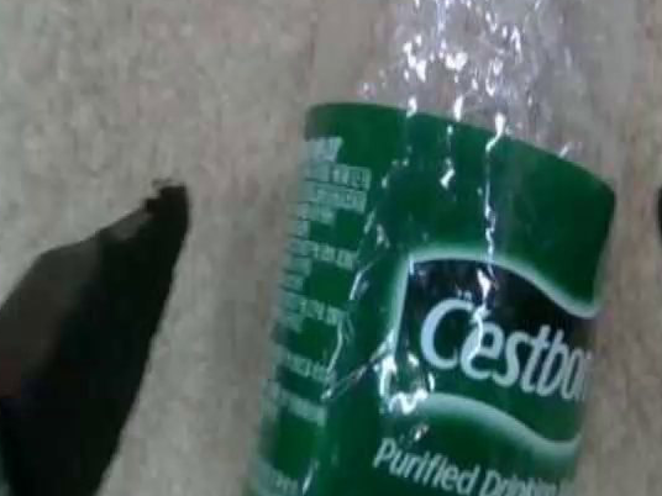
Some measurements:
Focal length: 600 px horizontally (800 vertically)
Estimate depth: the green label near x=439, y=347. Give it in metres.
about 0.091 m
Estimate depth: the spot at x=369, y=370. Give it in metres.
about 0.093 m
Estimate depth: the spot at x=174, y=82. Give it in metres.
about 0.159 m
